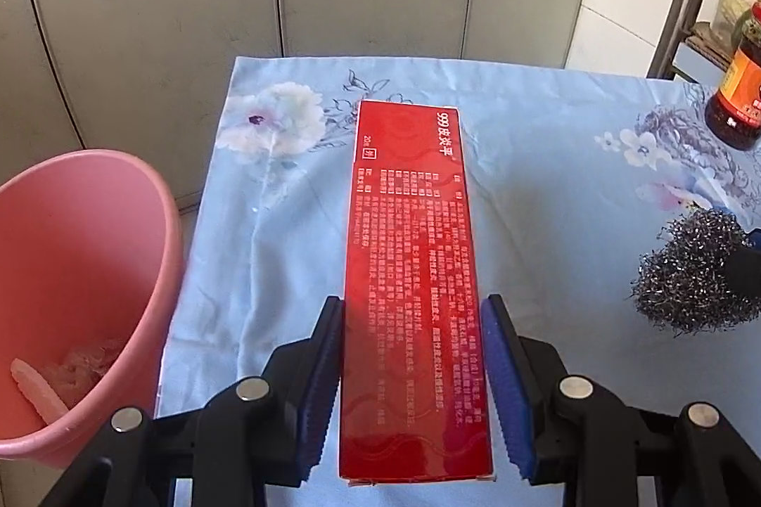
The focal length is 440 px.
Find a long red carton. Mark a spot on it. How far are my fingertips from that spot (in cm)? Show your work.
Where the fingertips would meet: at (416, 313), depth ≈ 13.1 cm
Long red carton: at (413, 377), depth ≈ 10.8 cm
Forward = object depth - fingertip depth = 10.8 - 13.1 = -2.3 cm
Right of the fingertips ≈ -0.1 cm
Down from the fingertips ≈ 1.2 cm
Distance = sqrt(forward^2 + right^2 + down^2) = sqrt((-2.3)^2 + (-0.1)^2 + 1.2^2) = 2.6 cm
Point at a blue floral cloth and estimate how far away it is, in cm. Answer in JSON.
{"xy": [581, 164], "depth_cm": 29.6}
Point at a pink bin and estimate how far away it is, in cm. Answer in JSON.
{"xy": [69, 257], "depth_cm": 27.8}
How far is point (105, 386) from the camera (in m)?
0.141
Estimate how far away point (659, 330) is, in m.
0.204
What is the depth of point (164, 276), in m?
0.186
